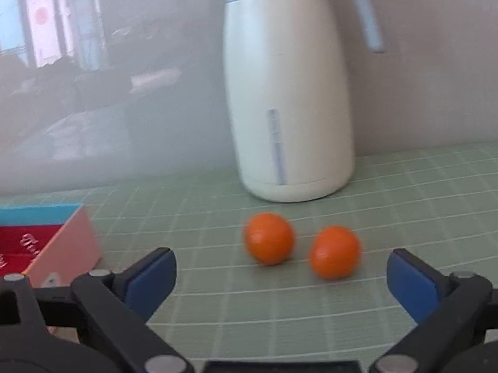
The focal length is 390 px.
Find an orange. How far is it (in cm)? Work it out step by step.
Position in the image: (270, 237)
Opposite edges: (269, 212), (269, 264)
Apparent size = 264 - 212 = 52 px
Actual size ≈ 4.1 cm
Distance from the camera = focal length × actual size / apparent size = 390 × 4.1 / 52 = 30.7 cm
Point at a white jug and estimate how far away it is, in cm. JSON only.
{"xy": [284, 63], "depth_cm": 35.9}
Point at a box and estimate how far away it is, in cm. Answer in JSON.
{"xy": [50, 244], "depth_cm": 26.3}
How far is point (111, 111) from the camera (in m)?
0.510
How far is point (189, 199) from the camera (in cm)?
44.8
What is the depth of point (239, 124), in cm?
40.1
